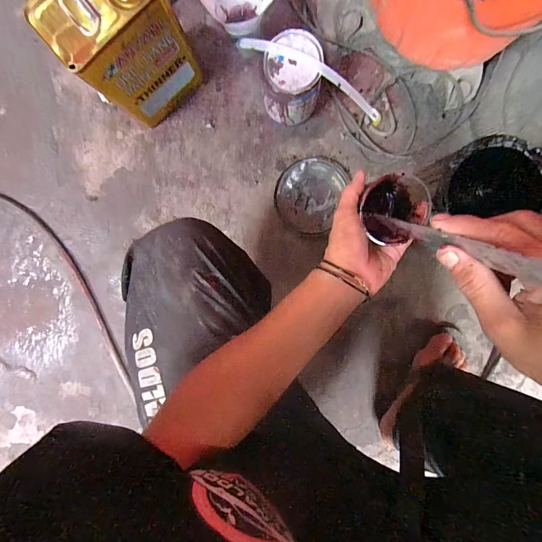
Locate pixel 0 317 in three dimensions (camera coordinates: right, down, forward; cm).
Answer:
(-58.2, 10.0, 70.1)

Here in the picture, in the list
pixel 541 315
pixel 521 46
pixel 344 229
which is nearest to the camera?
pixel 541 315

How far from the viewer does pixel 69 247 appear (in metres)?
0.683

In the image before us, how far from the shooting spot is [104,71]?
44.5 centimetres

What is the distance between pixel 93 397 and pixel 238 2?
812mm

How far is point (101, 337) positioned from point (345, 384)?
0.537 metres

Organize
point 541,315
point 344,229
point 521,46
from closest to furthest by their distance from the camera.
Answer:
1. point 541,315
2. point 344,229
3. point 521,46

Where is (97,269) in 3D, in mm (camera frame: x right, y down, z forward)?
(-369, -3, 693)

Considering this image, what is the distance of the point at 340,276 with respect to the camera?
354 mm

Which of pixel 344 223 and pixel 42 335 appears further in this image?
pixel 42 335

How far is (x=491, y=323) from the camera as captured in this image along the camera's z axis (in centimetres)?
22.9

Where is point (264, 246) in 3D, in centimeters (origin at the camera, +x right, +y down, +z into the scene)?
(-1.4, -5.0, 66.7)

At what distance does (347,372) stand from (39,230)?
2.329 feet

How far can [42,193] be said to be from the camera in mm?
654

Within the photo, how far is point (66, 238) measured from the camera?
67.8cm

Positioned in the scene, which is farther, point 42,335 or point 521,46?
point 42,335

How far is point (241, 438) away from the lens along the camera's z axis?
1.037 ft

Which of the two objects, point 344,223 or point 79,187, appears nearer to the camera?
point 344,223

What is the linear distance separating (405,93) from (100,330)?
78.7 cm

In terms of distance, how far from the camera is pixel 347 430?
27.26 inches

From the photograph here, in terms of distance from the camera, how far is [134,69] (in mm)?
475

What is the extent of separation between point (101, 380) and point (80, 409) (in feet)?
0.254

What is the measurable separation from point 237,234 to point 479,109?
0.513 metres
